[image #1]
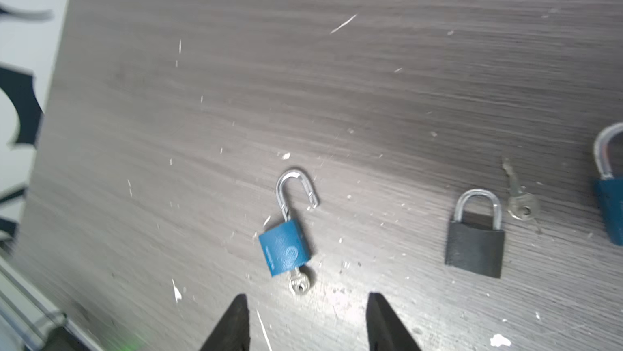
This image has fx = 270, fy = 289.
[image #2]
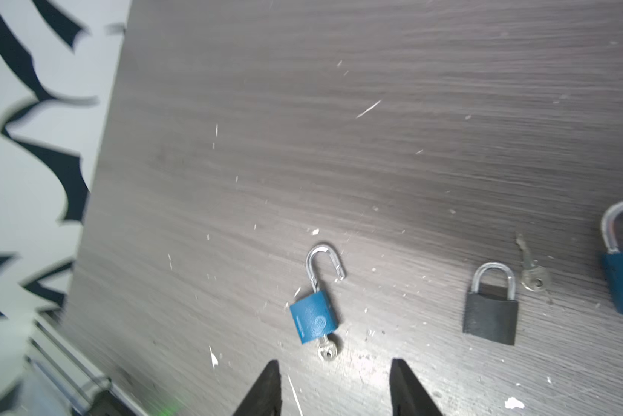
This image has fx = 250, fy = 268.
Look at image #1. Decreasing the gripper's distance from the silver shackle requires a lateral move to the right.
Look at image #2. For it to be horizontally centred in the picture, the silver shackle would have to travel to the left.
